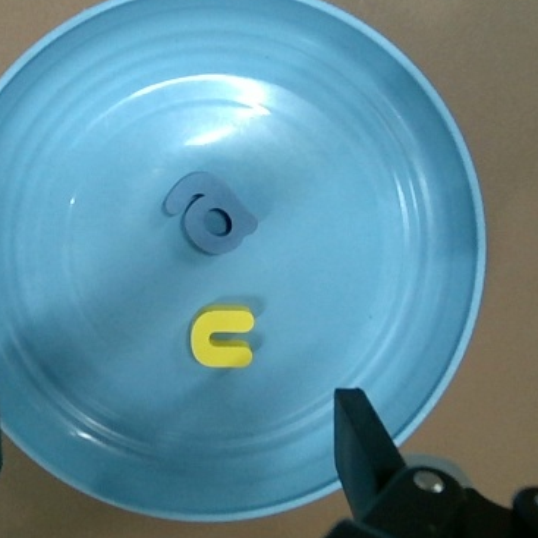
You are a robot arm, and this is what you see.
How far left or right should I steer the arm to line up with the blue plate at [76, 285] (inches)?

1.5 inches left

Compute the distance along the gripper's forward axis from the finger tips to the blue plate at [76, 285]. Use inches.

2.4 inches

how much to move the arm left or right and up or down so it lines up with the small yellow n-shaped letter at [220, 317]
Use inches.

0.7 inches right, 0.2 inches up

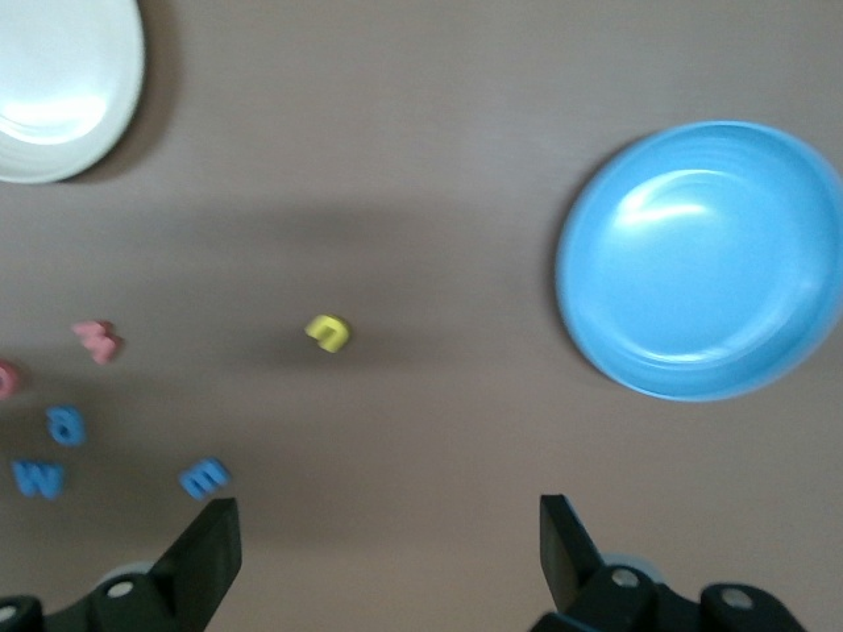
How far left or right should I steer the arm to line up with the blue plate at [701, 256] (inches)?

8.5 inches right

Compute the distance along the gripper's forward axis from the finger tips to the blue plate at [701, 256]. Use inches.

8.5 inches

